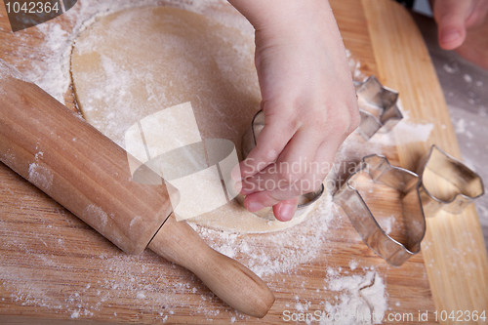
Quick one: depth of the rolled dough near (167, 79)?
A) 35.2 centimetres
B) 20.7 centimetres
C) 59.6 centimetres
D) 101.0 centimetres
A
So how far away from us is the metal cookie cutter near (369, 220) in this picture?
A) 141.0 centimetres
B) 34.5 centimetres
C) 69.8 centimetres
B
distance from camera to the rolling pin handle near (213, 268)?
A) 97.1 centimetres
B) 28.9 centimetres
C) 53.0 centimetres
D) 177.9 centimetres
B
Of the two, pixel (372, 71) and pixel (312, 138), which one is farther back?
A) pixel (312, 138)
B) pixel (372, 71)
B
Depth reading at pixel (179, 114)?
A) 54.1 centimetres
B) 34.1 centimetres
B
